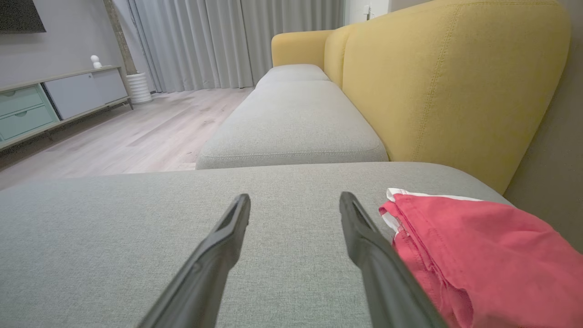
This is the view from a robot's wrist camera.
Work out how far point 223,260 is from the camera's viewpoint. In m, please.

Approximately 0.08 m

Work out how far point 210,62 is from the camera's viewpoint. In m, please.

Approximately 3.35 m

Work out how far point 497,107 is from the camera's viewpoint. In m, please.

Approximately 0.47 m

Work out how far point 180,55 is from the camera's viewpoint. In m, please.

Approximately 3.30 m

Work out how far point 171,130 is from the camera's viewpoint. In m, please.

Approximately 1.91 m

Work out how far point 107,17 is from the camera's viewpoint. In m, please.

Approximately 2.57 m

